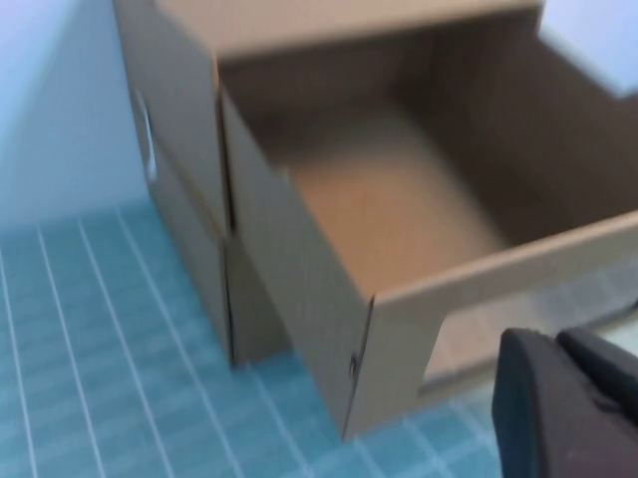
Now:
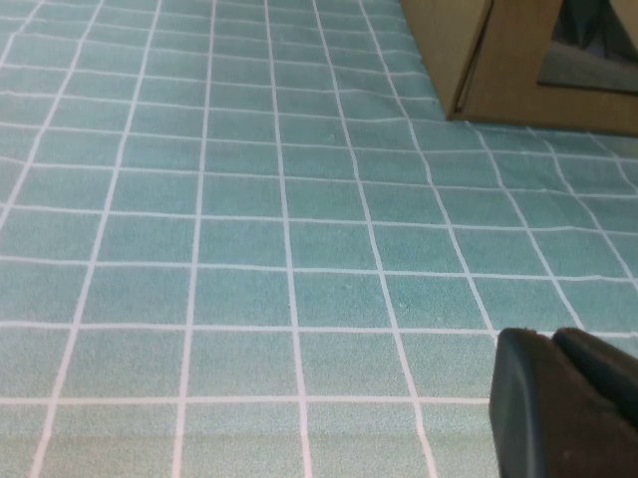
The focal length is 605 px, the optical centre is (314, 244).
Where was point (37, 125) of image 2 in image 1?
out of view
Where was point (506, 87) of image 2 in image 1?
[264, 336]
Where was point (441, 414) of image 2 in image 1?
out of view
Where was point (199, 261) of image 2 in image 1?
out of view
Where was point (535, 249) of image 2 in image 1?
out of view
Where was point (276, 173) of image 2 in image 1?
out of view
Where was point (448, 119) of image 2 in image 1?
[232, 369]
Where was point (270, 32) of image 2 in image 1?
[65, 330]
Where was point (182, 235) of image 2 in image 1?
out of view
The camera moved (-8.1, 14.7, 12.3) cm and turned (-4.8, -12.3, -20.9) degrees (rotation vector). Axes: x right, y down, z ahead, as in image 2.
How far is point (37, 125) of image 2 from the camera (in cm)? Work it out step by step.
Same point in image 1: out of view, so can't triangulate
Depth by eye ≈ 37.7 cm
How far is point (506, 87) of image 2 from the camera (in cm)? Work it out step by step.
Same point in image 1: (264, 336)
Lens distortion: small
Corrected for the turn = (264, 336) rotated by (4.8, 12.3, 20.9) degrees = (371, 285)
Disparity in y = 285 - 87 = 198 px
Pixels from centre = 285 - 244 = 41 px
Depth = (focal length · move down - pixels from centre · move ahead) / disparity = (605 · 14.7 - 41 · 12.3) / 198 = (8893.5 - 504.3) / 198 = 8389.2 / 198 = 42.4 cm
